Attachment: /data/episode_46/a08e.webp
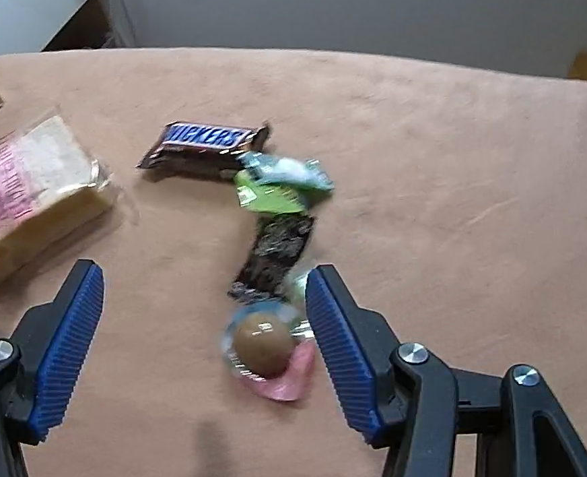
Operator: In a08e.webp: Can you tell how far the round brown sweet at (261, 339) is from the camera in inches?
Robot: About 7.0 in from the camera.
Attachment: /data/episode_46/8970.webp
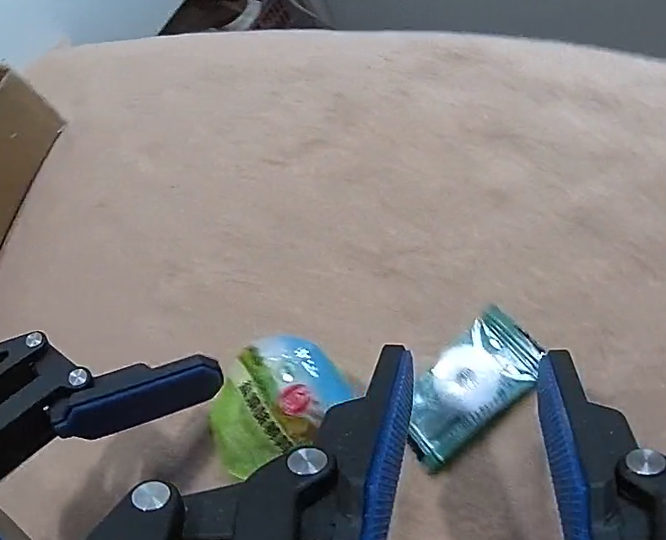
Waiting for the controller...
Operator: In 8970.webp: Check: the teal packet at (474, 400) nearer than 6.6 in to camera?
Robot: yes
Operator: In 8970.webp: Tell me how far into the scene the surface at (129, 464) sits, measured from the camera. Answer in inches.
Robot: 7.4 in or so.
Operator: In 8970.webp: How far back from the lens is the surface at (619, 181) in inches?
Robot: Looks like 5.4 in.
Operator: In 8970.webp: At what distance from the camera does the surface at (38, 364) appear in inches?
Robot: I'd say 6.1 in.
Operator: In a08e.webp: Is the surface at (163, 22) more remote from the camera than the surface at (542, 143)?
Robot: yes
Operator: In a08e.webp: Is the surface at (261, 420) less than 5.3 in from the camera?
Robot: no
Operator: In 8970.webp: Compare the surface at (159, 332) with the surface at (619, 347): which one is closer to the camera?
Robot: Pretty sure it's the surface at (619, 347).
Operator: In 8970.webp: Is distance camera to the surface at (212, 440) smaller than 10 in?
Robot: yes
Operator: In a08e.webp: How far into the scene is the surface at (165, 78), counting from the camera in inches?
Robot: About 11.3 in from the camera.
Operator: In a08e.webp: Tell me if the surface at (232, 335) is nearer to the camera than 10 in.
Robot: yes
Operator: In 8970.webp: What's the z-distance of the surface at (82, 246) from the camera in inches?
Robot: 10.1 in, roughly.
